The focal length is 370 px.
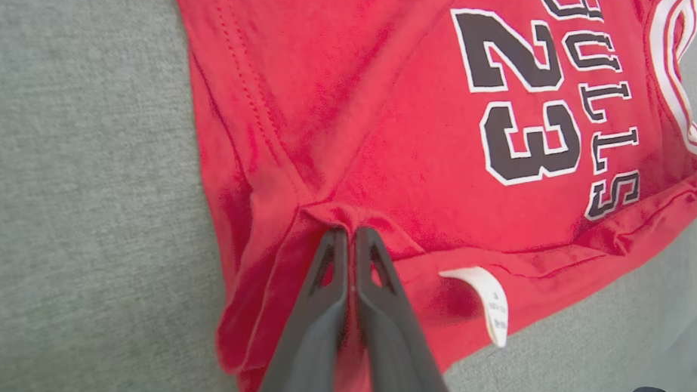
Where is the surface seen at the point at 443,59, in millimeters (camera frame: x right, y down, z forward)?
(46, -65, 180)

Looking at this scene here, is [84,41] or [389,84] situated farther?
[389,84]

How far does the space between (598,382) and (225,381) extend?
24.0cm

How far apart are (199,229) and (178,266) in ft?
0.044

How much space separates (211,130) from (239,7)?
0.046 metres

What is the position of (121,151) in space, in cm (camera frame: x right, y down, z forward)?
(-7.1, -1.4, 11.8)

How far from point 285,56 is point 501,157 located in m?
0.116

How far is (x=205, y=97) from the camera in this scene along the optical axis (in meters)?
0.130

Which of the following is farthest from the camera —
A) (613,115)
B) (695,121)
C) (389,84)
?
(695,121)

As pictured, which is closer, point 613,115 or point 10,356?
point 10,356

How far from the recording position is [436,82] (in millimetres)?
176

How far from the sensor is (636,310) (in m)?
0.250

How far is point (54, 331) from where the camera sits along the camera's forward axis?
10.5 centimetres

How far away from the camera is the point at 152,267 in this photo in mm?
118

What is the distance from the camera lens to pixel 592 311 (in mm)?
222

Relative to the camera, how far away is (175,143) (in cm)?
12.5

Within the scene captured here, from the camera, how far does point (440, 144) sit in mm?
173

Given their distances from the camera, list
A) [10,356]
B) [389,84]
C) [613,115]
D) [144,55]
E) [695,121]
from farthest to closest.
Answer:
[695,121] → [613,115] → [389,84] → [144,55] → [10,356]

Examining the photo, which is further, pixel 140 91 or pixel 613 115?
pixel 613 115

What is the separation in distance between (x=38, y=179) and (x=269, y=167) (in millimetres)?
67

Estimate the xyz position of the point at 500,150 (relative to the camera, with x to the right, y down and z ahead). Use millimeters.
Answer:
(78, -23, 189)

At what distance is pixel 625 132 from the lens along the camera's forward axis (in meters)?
0.247

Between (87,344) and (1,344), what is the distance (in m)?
0.021
